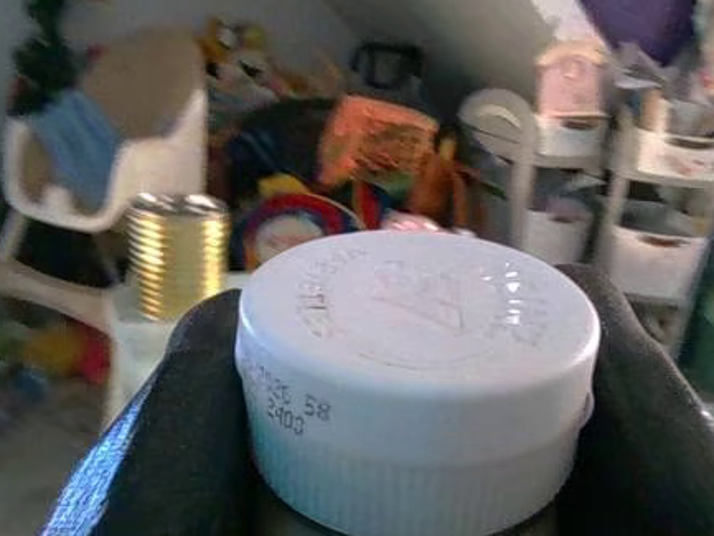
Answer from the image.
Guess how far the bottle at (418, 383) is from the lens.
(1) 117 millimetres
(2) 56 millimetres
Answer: 2
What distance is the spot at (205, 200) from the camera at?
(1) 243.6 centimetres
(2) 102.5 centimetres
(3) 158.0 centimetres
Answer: 2
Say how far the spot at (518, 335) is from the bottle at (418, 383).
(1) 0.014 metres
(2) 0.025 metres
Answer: 1
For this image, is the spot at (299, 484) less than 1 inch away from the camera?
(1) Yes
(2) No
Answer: 2
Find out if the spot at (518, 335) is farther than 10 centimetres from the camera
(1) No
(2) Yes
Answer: 1
